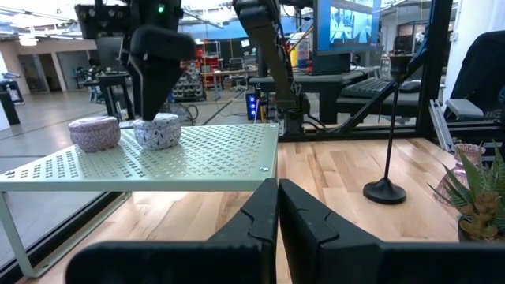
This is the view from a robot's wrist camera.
1. Would you say the round blue leaf-patterned holder at [158, 132] is left or right of the gripper? Reply in plain English.
Left, no doubt.
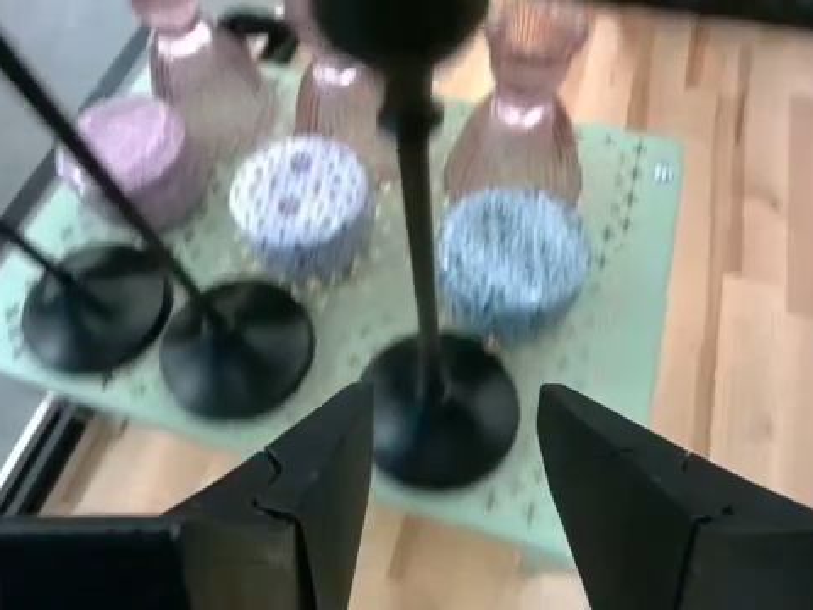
2. Would you say the black candle stick holder at [236, 354] is left or right of the gripper? Reply in plain English.
Left, no doubt.
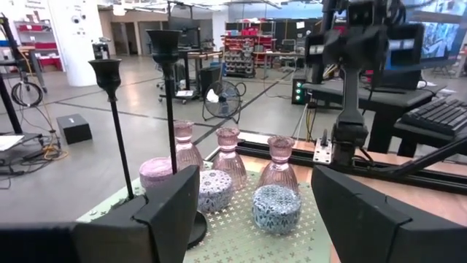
3. Would you say the black candle stick holder at [104, 66] is left or right of the gripper? Reply in plain English.
Left, no doubt.
